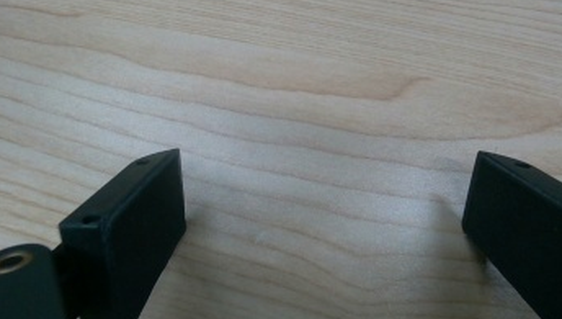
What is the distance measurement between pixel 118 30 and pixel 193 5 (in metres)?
0.03

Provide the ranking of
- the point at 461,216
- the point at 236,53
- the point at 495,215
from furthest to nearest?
the point at 236,53
the point at 461,216
the point at 495,215

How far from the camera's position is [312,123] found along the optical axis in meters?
0.12

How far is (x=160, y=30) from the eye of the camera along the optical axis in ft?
0.45

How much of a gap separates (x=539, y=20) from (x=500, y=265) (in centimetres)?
11.0

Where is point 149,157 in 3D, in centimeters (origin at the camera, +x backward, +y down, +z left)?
(-8.4, 0.0, 3.1)

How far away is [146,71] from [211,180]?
51 mm

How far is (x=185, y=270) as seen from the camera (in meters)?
0.10

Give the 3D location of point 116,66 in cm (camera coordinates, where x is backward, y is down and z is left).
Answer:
(-13.0, -3.4, 6.0)

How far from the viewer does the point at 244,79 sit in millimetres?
126

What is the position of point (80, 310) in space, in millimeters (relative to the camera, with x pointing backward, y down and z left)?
(-62, 26, 35)

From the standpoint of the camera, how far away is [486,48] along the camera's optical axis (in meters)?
0.13

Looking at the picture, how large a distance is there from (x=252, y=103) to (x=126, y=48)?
0.06 metres

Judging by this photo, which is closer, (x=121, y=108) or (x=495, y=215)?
(x=495, y=215)

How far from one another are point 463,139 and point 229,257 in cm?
8.2

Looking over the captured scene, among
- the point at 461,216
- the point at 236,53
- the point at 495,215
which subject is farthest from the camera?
the point at 236,53

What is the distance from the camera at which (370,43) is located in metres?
0.13

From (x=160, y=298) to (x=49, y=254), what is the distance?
45 millimetres

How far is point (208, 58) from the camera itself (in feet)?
0.43

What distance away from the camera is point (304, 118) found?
0.388 ft

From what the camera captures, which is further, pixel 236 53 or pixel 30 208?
pixel 236 53

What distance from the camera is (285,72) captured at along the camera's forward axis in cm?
12.7

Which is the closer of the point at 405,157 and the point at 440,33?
the point at 405,157
